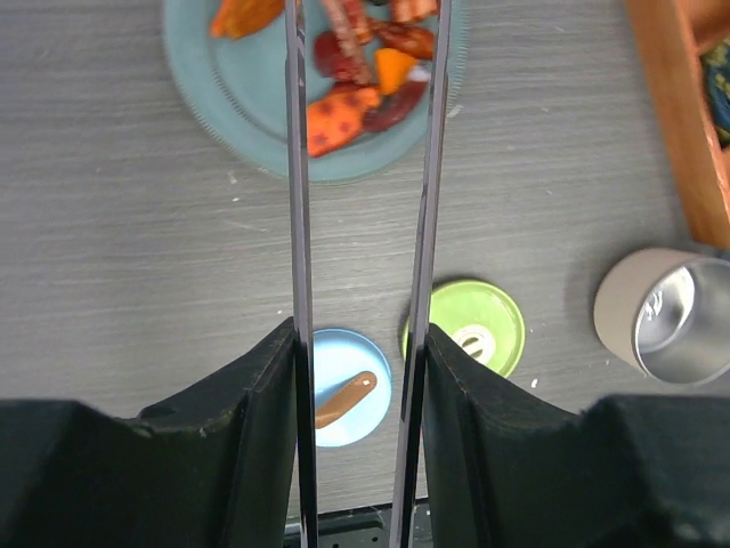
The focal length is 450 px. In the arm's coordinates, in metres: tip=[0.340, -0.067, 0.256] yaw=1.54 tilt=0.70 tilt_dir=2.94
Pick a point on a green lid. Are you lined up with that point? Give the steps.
Green lid: at (475, 313)
Going straight down, the gripper lands at: (321, 242)
Error right in the picture ≈ 0.136 m
Error up in the picture ≈ -0.063 m
Picture right, in the arm's axes = (cos(yaw), sin(yaw)) = (cos(1.54), sin(1.54)) = (0.031, 1.000)
Picture up, in the arm's axes = (-sin(yaw), cos(yaw)) = (-1.000, 0.031)
Move = error right × picture right + error up × picture up = 0.136 × (0.031, 1.000) + (-0.063) × (-1.000, 0.031) = (0.067, 0.134) m
Goal = tip + move = (0.340, -0.067) + (0.067, 0.134) = (0.407, 0.067) m
Distance to move = √(0.067² + 0.134²) = 0.150 m
Lined up (within 0.02 m)? 0.150 ≥ 0.02, so no
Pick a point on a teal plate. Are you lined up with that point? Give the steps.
Teal plate: at (229, 80)
Going straight down, the gripper lands at: (321, 242)
Error right in the picture ≈ -0.070 m
Error up in the picture ≈ 0.124 m
Picture right, in the arm's axes = (cos(yaw), sin(yaw)) = (cos(1.54), sin(1.54)) = (0.031, 1.000)
Picture up, in the arm's axes = (-sin(yaw), cos(yaw)) = (-1.000, 0.031)
Move = error right × picture right + error up × picture up = -0.070 × (0.031, 1.000) + 0.124 × (-1.000, 0.031) = (-0.126, -0.066) m
Goal = tip + move = (0.340, -0.067) + (-0.126, -0.066) = (0.214, -0.133) m
Distance to move = √((-0.126)² + (-0.066)²) = 0.142 m
Lined up (within 0.02 m)? 0.142 ≥ 0.02, so no
